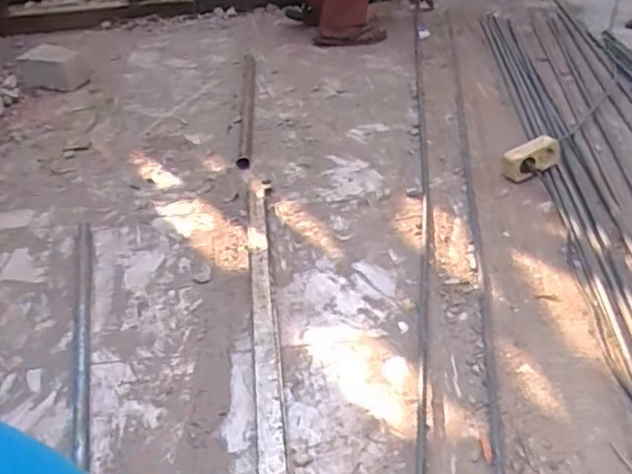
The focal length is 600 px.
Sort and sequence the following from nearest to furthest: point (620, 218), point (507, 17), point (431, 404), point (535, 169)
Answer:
point (431, 404) → point (620, 218) → point (535, 169) → point (507, 17)

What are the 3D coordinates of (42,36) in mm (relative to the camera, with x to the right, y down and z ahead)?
(-1108, -812, 2376)

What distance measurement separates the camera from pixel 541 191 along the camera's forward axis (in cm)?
115.4

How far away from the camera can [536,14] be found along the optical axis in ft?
7.08

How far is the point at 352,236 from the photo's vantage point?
1.09 meters

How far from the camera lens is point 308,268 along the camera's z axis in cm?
102.6

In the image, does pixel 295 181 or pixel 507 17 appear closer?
pixel 295 181

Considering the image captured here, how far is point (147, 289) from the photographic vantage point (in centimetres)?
99.9

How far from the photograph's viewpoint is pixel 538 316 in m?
0.89

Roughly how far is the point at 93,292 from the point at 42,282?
0.11 meters

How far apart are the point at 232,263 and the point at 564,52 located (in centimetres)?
131.4

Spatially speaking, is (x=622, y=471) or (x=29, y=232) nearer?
(x=622, y=471)

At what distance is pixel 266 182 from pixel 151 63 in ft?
3.14

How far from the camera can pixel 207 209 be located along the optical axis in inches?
47.28

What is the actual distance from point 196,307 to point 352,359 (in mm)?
275

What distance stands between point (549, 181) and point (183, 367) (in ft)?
2.54

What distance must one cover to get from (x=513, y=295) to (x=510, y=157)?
0.37 meters

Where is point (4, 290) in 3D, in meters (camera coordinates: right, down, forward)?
(-0.552, 0.095, 1.037)

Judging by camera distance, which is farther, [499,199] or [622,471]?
[499,199]

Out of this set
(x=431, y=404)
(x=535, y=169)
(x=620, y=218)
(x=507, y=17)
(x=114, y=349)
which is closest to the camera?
(x=431, y=404)

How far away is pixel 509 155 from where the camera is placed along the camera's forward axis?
1206mm

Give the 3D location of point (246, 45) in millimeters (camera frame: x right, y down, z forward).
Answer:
(-238, -656, 2031)

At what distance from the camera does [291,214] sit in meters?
1.16
